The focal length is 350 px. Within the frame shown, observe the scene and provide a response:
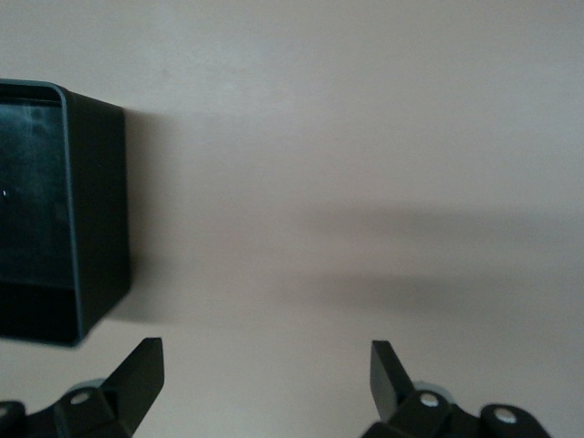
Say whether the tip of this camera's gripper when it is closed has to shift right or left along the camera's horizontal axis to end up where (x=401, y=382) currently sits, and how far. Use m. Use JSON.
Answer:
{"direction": "right", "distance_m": 0.046}

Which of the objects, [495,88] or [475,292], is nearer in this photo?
[495,88]

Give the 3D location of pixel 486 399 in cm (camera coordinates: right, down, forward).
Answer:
(22.2, 20.6, 40.3)

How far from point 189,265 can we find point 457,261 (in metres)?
0.30

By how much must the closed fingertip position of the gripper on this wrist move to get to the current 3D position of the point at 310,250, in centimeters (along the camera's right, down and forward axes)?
(2.9, -2.7, 22.7)

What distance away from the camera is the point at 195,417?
1.479ft

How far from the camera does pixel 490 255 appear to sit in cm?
37.2

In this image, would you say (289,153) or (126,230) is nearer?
(289,153)

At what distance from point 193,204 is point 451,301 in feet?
1.00

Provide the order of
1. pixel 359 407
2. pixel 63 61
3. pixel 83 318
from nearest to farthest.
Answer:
1. pixel 83 318
2. pixel 63 61
3. pixel 359 407

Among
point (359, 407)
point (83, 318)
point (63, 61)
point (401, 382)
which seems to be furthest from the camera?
point (359, 407)

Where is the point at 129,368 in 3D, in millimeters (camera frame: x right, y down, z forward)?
(-58, 52, 124)

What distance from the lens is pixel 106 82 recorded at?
37.5 cm

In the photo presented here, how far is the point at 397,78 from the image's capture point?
1.134 ft

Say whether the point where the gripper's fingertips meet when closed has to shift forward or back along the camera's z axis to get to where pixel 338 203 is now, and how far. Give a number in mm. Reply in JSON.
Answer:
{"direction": "forward", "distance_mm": 213}

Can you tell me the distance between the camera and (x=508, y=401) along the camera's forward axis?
0.40m

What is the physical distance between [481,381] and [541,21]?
0.38 metres

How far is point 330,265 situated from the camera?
392 mm

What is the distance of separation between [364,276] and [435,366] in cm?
13.5

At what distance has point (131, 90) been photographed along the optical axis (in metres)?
0.38

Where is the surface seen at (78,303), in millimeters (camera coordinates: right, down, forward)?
(-197, 75, 318)

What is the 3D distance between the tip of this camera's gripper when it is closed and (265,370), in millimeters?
290

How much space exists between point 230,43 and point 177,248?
0.23m

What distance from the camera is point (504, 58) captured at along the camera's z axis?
1.091ft

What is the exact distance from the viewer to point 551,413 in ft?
1.31

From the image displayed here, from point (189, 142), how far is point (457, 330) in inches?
14.21
